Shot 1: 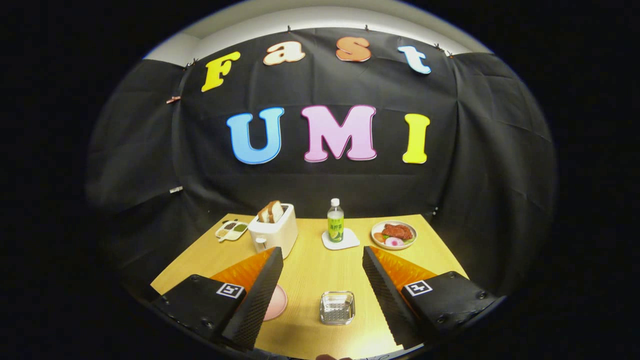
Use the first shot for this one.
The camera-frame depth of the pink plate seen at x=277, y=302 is 331 mm.
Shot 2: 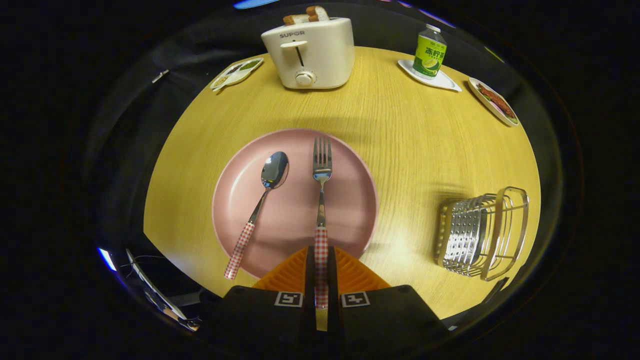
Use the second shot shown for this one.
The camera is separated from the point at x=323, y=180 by 185 mm.
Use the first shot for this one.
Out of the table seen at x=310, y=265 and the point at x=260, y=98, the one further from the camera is the point at x=260, y=98.
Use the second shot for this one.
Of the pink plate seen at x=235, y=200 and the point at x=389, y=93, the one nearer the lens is the pink plate seen at x=235, y=200.
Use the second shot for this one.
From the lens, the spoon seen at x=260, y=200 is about 189 mm away.
